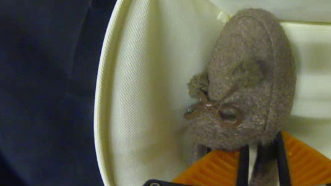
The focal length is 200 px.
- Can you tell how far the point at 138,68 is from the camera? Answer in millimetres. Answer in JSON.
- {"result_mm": 136}
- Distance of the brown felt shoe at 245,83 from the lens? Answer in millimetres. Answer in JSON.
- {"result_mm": 127}
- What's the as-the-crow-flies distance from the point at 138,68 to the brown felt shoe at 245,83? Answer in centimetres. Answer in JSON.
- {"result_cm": 7.3}
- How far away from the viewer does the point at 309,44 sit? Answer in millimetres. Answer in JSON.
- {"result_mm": 161}
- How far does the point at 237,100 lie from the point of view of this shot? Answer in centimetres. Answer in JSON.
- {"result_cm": 12.9}
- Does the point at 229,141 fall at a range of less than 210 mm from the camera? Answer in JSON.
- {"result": true}
